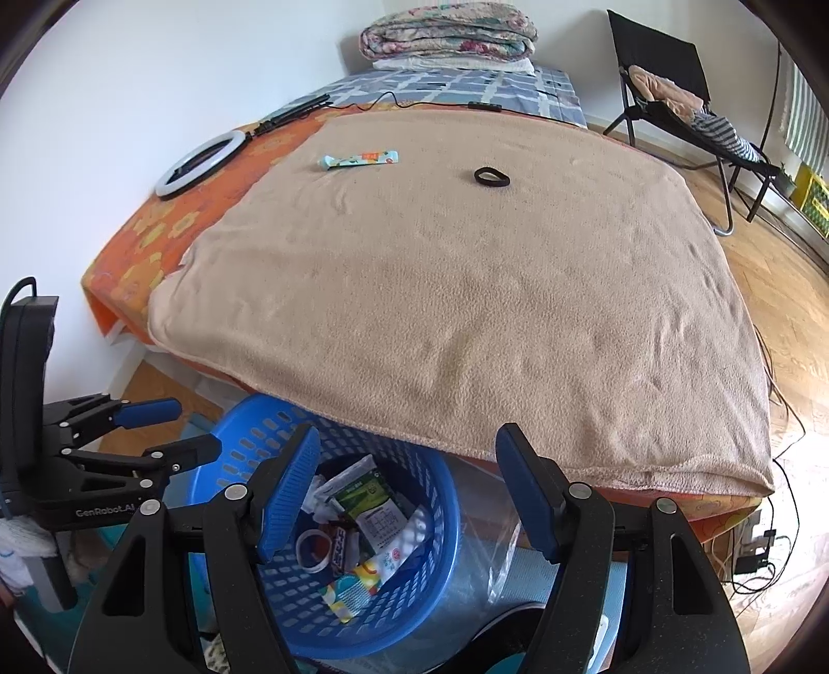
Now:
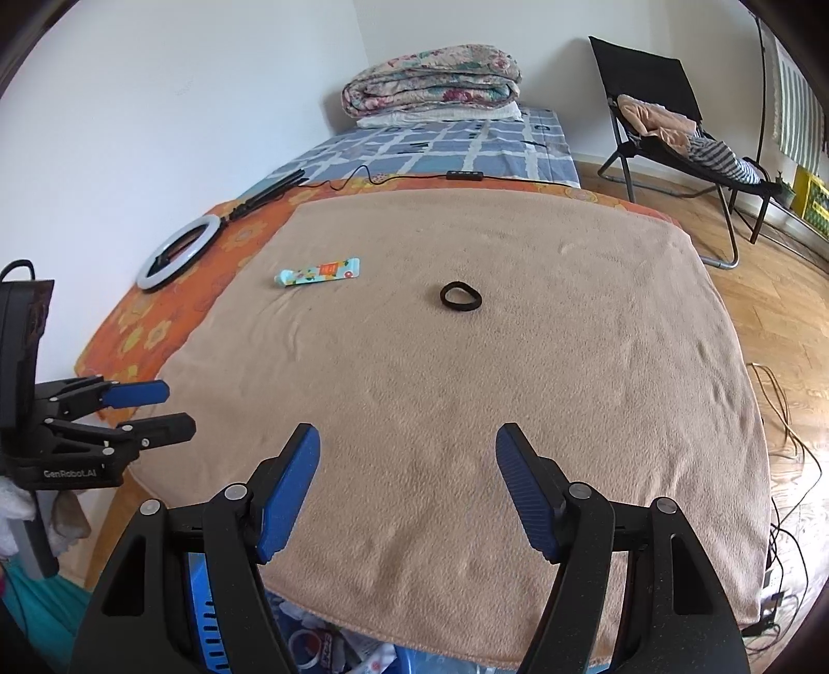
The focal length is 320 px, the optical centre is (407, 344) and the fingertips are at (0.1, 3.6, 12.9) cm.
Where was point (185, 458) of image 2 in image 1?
[222, 303]
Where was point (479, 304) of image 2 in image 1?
[508, 183]
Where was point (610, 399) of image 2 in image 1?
[620, 258]
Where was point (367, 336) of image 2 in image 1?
[412, 197]
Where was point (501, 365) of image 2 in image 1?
[530, 221]
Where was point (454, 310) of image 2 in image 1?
[487, 185]
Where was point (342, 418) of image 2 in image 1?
[395, 249]
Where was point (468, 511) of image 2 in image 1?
[516, 317]
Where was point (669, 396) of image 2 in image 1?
[668, 269]
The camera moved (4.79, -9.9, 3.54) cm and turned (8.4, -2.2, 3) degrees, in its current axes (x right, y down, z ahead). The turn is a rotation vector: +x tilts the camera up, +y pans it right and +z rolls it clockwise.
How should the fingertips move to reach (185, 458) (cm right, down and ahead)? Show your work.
In image 1: (222, 303)
Lens distortion: too large to triangulate
Estimated depth ≈ 23.6 cm
Right of the camera ≈ -21.2 cm
Down from the camera ≈ 10.8 cm
Offset = (right, down, depth) - fingertips = (-21.2, 10.8, 23.6) - (0.1, 3.6, 12.9) = (-21.3, 7.2, 10.7) cm
Would the fingertips close on that exact spot? no
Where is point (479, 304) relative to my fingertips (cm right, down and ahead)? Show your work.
In image 1: (508, 183)
Lens distortion: too large to triangulate
Estimated depth ≈ 28.7 cm
Right of the camera ≈ 6.6 cm
Down from the camera ≈ -3.7 cm
Offset = (right, down, depth) - fingertips = (6.6, -3.7, 28.7) - (0.1, 3.6, 12.9) = (6.5, -7.3, 15.8) cm
Would the fingertips close on that exact spot? no
